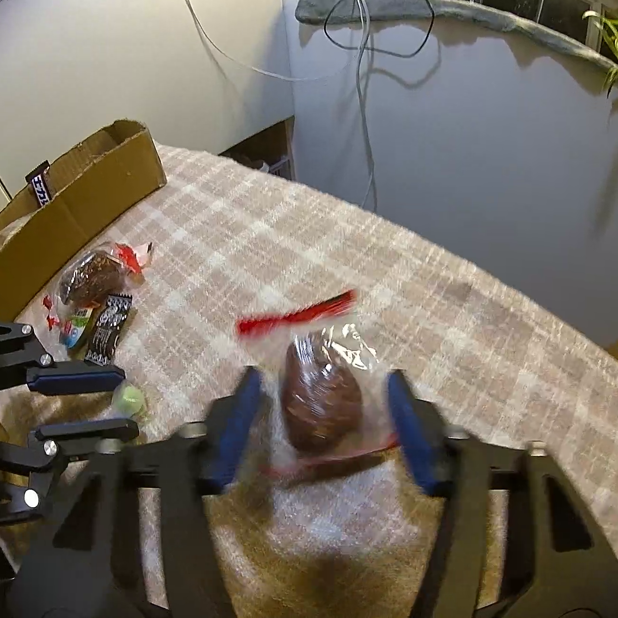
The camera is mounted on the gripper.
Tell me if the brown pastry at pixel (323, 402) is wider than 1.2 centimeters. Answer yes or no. yes
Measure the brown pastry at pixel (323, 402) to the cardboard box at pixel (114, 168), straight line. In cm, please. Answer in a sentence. Measured in 3D, the distance from the brown pastry at pixel (323, 402) to the cardboard box at pixel (114, 168) is 25.5 centimeters.
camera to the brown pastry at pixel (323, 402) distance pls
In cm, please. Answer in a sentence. Seen from the camera, the brown pastry at pixel (323, 402) lies at a depth of 10.1 centimeters.
